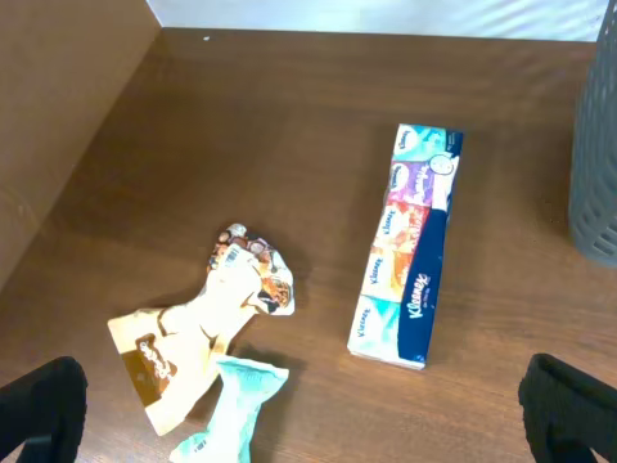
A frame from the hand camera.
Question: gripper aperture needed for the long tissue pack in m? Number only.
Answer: 0.070

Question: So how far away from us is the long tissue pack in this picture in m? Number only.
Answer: 0.394

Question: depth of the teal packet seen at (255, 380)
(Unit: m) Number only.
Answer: 0.429

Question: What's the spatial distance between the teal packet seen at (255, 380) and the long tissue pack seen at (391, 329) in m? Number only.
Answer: 0.151

